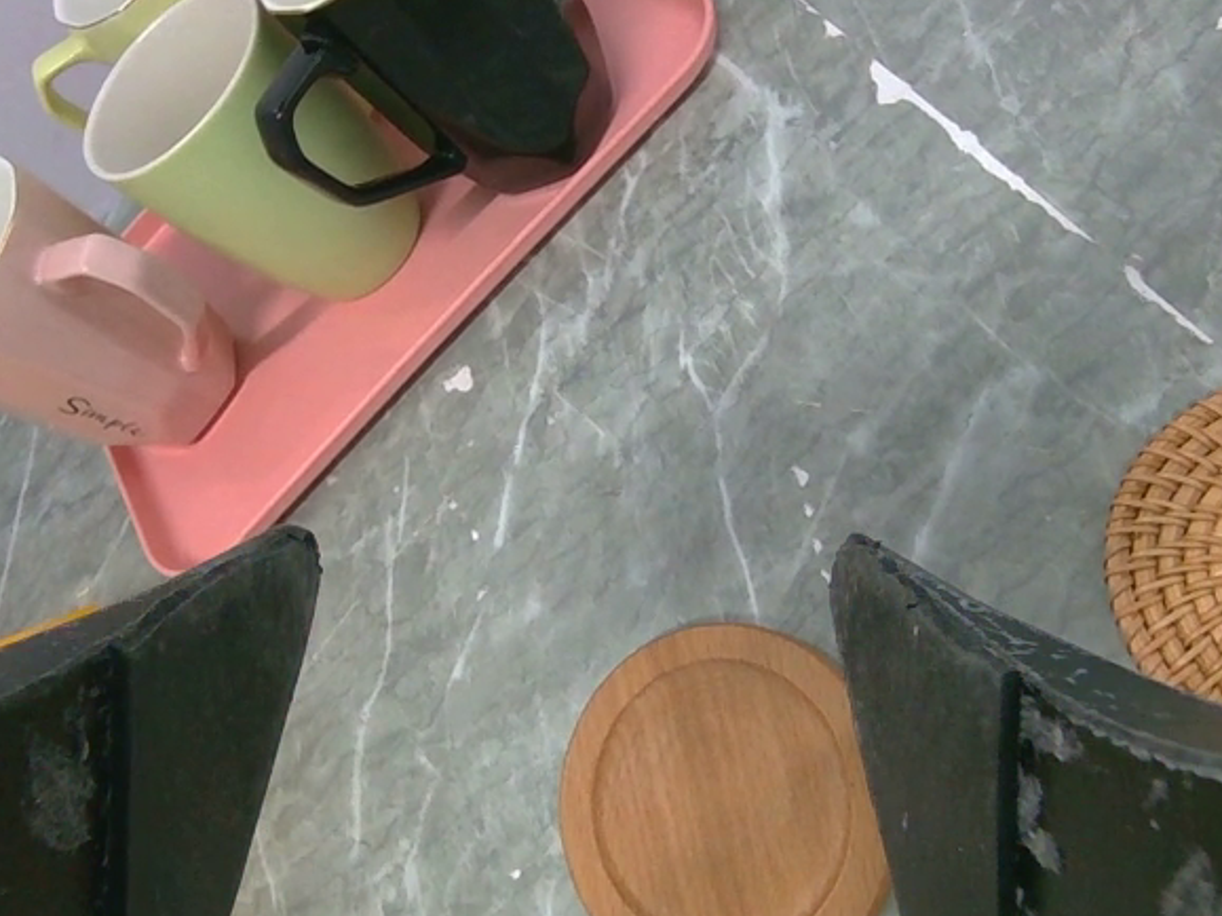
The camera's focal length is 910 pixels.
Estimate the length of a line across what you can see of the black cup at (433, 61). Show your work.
Physical span ≈ 10.8 cm
Opposite edges: (280, 74), (600, 48)
Span in the image = √((600 − 280)² + (74 − 48)²) = 321 px
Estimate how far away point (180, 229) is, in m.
0.315
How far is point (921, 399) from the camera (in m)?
0.251
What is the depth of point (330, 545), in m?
0.334
